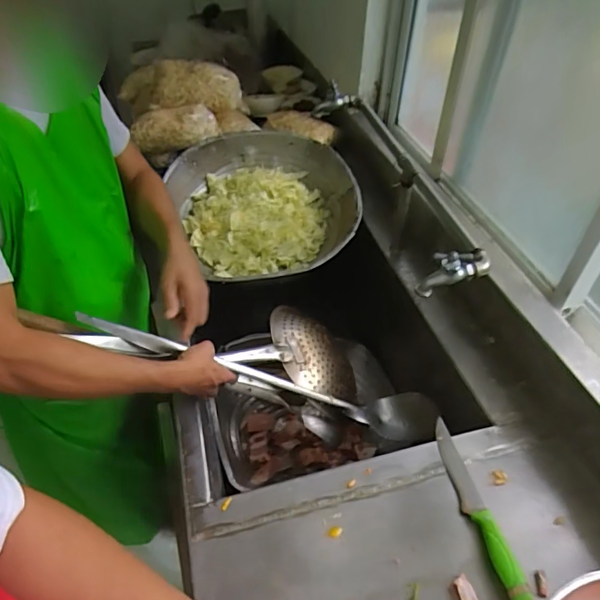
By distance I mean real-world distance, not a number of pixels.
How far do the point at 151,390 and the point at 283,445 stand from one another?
516 millimetres

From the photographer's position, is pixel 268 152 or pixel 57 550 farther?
pixel 268 152

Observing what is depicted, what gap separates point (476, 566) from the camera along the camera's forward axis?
0.616 meters

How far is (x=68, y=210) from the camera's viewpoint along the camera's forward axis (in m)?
0.710

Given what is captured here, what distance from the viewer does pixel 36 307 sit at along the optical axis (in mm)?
699

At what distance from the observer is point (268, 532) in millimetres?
654

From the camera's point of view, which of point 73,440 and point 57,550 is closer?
point 57,550

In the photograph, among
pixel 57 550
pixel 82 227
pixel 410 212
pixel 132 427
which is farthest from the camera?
pixel 410 212

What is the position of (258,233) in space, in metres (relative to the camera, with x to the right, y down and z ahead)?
(-0.105, -0.166, 1.233)

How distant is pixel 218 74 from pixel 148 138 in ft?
0.797

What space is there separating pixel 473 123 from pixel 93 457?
1076mm

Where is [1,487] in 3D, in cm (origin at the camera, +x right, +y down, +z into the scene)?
(-23.2, 14.6, 35.8)

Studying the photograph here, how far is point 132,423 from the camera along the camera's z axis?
2.969 ft

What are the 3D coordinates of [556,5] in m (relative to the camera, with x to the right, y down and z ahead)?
(0.501, -0.574, 1.011)

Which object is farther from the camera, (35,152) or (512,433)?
(512,433)

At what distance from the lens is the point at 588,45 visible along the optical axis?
115.7cm

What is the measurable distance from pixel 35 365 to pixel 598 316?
0.863m

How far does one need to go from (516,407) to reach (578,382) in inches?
4.27

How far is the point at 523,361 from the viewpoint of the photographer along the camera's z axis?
32.05 inches

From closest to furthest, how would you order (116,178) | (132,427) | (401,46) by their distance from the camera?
1. (116,178)
2. (132,427)
3. (401,46)

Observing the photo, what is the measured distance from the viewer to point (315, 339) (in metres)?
0.945

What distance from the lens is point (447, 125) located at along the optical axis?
46.59 inches

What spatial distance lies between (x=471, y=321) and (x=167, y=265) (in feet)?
1.837
